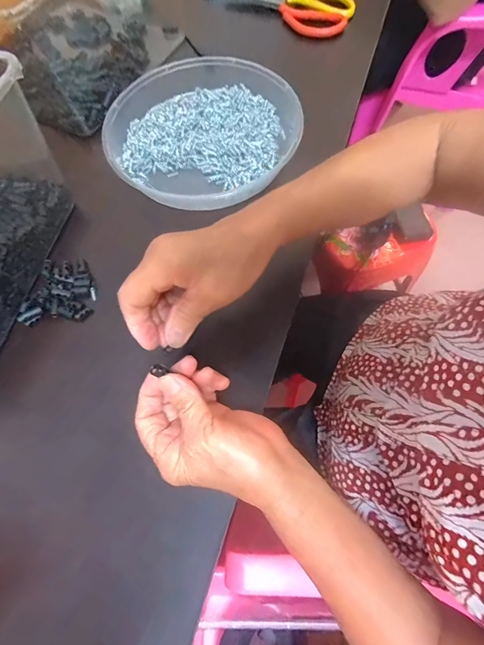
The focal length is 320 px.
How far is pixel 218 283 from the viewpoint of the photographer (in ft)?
0.685

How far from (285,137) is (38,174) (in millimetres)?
323

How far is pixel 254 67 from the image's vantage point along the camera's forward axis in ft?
1.349

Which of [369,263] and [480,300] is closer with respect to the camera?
[480,300]

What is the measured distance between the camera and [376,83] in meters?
0.915

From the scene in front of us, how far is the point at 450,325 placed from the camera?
0.252 m

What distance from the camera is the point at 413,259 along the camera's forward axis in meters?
0.696

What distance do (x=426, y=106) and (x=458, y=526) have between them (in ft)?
3.840

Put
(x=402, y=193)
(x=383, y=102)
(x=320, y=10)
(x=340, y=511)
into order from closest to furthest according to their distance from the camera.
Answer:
(x=340, y=511), (x=402, y=193), (x=320, y=10), (x=383, y=102)

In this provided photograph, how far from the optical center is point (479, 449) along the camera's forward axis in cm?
20.8

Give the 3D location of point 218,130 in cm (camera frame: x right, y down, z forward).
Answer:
(-3.1, -25.0, 41.1)

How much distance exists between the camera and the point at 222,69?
428 mm

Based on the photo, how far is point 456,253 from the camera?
63.5 cm

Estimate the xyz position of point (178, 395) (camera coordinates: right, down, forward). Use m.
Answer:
(-0.046, 0.053, 0.232)

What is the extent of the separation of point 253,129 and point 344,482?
17.26 inches

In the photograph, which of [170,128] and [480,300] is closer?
[480,300]

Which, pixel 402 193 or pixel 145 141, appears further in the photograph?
pixel 145 141

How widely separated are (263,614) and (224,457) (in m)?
0.540

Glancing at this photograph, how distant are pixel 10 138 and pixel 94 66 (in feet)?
0.603

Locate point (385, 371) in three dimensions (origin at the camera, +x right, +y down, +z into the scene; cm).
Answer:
(15.1, 5.2, 33.4)

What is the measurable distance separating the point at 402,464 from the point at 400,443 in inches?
0.72

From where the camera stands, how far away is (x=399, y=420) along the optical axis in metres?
0.295

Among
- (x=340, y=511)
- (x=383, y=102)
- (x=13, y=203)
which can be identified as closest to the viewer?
(x=340, y=511)
